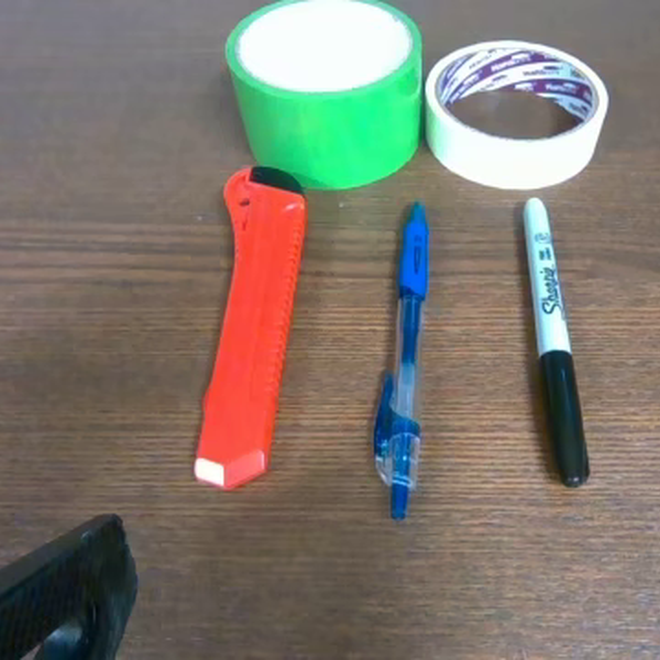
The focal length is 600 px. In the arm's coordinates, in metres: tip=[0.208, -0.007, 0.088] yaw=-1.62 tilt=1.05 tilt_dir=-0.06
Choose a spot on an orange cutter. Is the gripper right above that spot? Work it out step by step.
Orange cutter: pixel (264, 193)
Spot straight below the gripper: (415, 640)
Offset right in the image ≈ -0.069 m
Offset up in the image ≈ 0.174 m
Image right, in the arm's axes = (cos(yaw), sin(yaw)) = (cos(-1.62), sin(-1.62)) = (-0.049, -0.999)
Image up, in the arm's axes = (-sin(yaw), cos(yaw)) = (0.999, -0.049)
Move = offset right × image right + offset up × image up = -0.069 × (-0.049, -0.999) + 0.174 × (0.999, -0.049) = (0.177, 0.060) m
New position = tip + move = (0.208, -0.007) + (0.177, 0.060) = (0.385, 0.053) m
Distance to move = √(0.177² + 0.060²) = 0.187 m
Lined up (within 0.02 m)? 0.187 ≥ 0.02, so no
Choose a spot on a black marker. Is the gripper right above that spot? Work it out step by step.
Black marker: pixel (561, 396)
Spot straight below the gripper: (415, 640)
Offset right in the image ≈ 0.051 m
Offset up in the image ≈ 0.078 m
Image right, in the arm's axes = (cos(yaw), sin(yaw)) = (cos(-1.62), sin(-1.62)) = (-0.049, -0.999)
Image up, in the arm's axes = (-sin(yaw), cos(yaw)) = (0.999, -0.049)
Move = offset right × image right + offset up × image up = 0.051 × (-0.049, -0.999) + 0.078 × (0.999, -0.049) = (0.075, -0.055) m
New position = tip + move = (0.208, -0.007) + (0.075, -0.055) = (0.283, -0.062) m
Distance to move = √(0.075² + (-0.055)²) = 0.093 m
Lined up (within 0.02 m)? 0.093 ≥ 0.02, so no
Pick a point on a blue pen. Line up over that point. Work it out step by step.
Blue pen: pixel (395, 428)
Spot straight below the gripper: (415, 640)
Offset right in the image ≈ -0.008 m
Offset up in the image ≈ 0.066 m
Image right, in the arm's axes = (cos(yaw), sin(yaw)) = (cos(-1.62), sin(-1.62)) = (-0.049, -0.999)
Image up, in the arm's axes = (-sin(yaw), cos(yaw)) = (0.999, -0.049)
Move = offset right × image right + offset up × image up = -0.008 × (-0.049, -0.999) + 0.066 × (0.999, -0.049) = (0.066, 0.005) m
New position = tip + move = (0.208, -0.007) + (0.066, 0.005) = (0.274, -0.002) m
Distance to move = √(0.066² + 0.005²) = 0.066 m
Lined up before the move (within 0.02 m)? 0.066 ≥ 0.02, so no
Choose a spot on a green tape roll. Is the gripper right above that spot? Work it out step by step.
Green tape roll: pixel (334, 131)
Spot straight below the gripper: (415, 640)
Offset right in the image ≈ -0.038 m
Offset up in the image ≈ 0.195 m
Image right, in the arm's axes = (cos(yaw), sin(yaw)) = (cos(-1.62), sin(-1.62)) = (-0.049, -0.999)
Image up, in the arm's axes = (-sin(yaw), cos(yaw)) = (0.999, -0.049)
Move = offset right × image right + offset up × image up = -0.038 × (-0.049, -0.999) + 0.195 × (0.999, -0.049) = (0.197, 0.028) m
New position = tip + move = (0.208, -0.007) + (0.197, 0.028) = (0.405, 0.021) m
Distance to move = √(0.197² + 0.028²) = 0.199 m
Lined up (within 0.02 m)? 0.199 ≥ 0.02, so no
